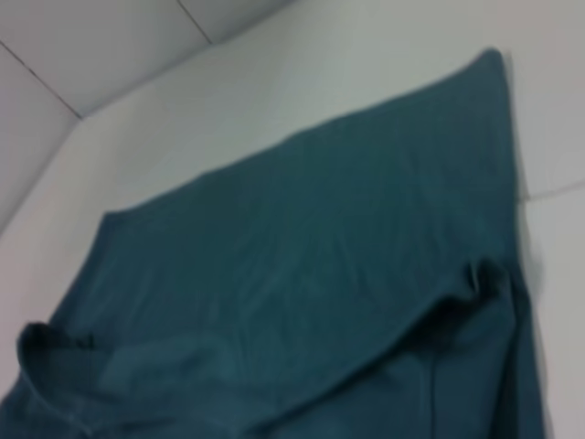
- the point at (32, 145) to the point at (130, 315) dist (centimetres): 70.1
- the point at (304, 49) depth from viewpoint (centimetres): 74.7
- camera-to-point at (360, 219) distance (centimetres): 44.7
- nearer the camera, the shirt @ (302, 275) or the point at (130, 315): shirt @ (302, 275)
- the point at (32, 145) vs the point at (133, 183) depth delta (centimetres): 31.9
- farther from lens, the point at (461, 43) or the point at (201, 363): point at (461, 43)
